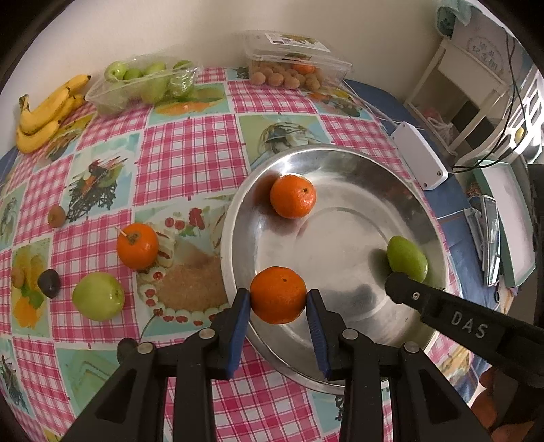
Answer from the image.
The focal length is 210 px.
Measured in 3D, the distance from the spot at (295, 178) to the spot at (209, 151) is 10.7 cm.
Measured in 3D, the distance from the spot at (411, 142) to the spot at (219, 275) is 33.3 cm.
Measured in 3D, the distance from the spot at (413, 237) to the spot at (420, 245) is 1.3 cm.
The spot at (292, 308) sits 11.3 cm from the camera.
